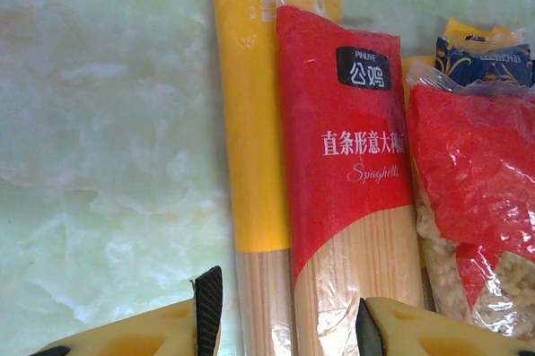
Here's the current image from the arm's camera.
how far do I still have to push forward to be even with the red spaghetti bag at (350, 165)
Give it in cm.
8.8

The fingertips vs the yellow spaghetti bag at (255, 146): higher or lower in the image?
lower

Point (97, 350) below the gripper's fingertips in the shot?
yes

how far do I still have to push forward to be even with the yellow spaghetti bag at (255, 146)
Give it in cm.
9.9

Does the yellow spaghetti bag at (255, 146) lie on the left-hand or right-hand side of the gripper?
left

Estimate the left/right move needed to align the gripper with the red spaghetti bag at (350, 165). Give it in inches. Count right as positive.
1.1

